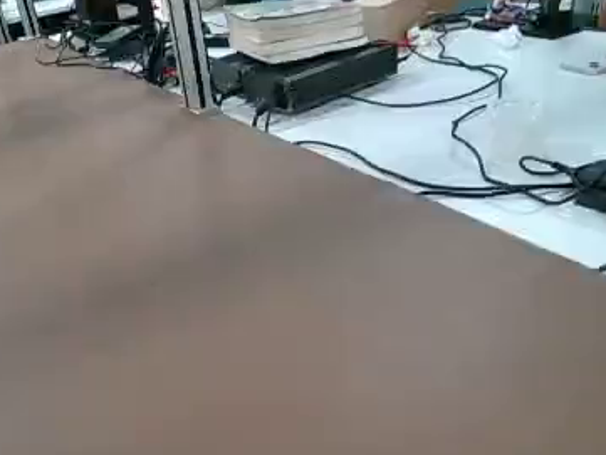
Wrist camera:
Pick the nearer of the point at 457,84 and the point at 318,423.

the point at 318,423

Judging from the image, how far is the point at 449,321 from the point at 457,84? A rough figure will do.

approx. 64 centimetres

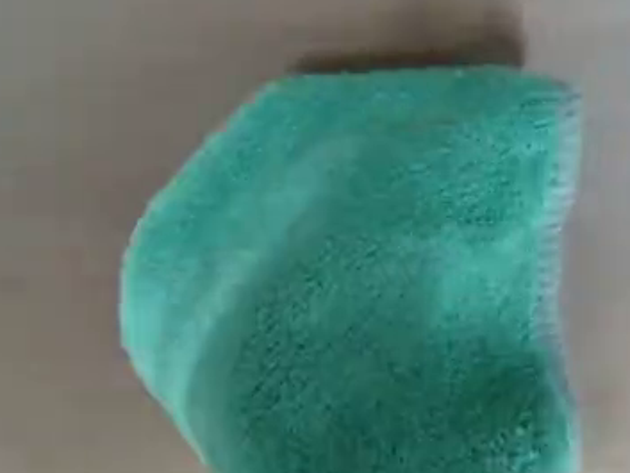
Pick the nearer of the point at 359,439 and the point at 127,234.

the point at 359,439

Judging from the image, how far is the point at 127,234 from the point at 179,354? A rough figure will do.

approx. 6 centimetres

